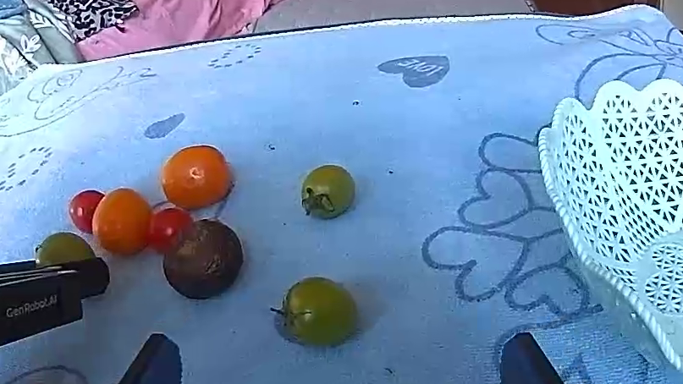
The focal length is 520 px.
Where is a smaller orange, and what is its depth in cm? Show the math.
Pixel: (198, 178)
Endpoints: (164, 193), (227, 161)
Apparent size = sqrt((227 - 164)**2 + (193 - 161)**2) = 71 px
Physical size ~ 4.2 cm
Depth = focal length * physical size / apparent size = 520 * 4.2 / 71 = 30.8 cm
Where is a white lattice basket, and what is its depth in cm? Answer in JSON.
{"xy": [669, 189], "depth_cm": 22.8}
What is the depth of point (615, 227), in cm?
21.1
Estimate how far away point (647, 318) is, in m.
0.11
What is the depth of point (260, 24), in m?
1.89
